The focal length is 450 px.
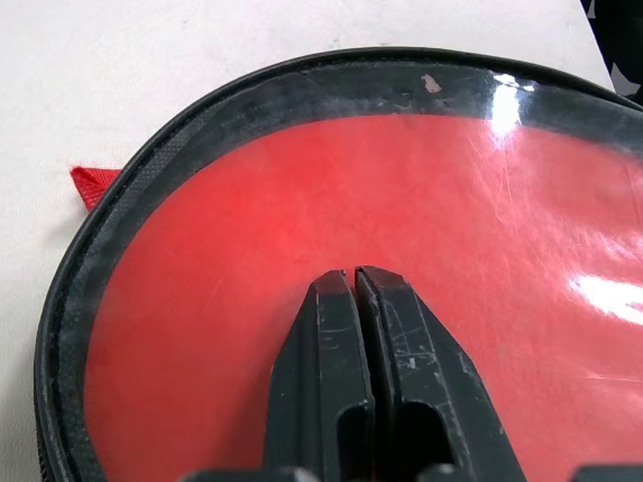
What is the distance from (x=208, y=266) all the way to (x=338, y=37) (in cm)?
12.7

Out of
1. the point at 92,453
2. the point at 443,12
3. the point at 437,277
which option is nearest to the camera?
the point at 92,453

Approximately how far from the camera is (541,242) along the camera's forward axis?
0.396ft

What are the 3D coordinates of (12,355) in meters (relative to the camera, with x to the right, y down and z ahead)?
(-0.076, 0.028, 0.106)

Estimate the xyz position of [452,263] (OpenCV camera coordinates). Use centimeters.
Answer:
(3.4, 0.6, 11.5)

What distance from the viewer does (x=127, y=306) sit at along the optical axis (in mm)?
98

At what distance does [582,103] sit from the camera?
0.15 meters

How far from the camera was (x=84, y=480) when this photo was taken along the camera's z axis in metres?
0.08

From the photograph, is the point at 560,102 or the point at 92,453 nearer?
the point at 92,453

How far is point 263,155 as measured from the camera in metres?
0.12

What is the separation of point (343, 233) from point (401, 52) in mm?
70

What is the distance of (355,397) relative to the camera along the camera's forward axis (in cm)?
6.1

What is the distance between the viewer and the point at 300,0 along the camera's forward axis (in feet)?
0.64

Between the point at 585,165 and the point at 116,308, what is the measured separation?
139 millimetres

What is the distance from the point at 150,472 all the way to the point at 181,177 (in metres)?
0.07

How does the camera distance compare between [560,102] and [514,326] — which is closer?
[514,326]

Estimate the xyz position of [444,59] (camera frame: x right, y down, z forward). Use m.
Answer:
(0.041, -0.061, 0.148)

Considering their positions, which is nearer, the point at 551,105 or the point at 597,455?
the point at 597,455

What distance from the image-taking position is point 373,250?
0.376 feet

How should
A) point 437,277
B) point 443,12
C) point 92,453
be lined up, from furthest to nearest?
point 443,12 > point 437,277 > point 92,453

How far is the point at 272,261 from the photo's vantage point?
11.0 cm

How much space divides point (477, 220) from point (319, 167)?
0.05 m
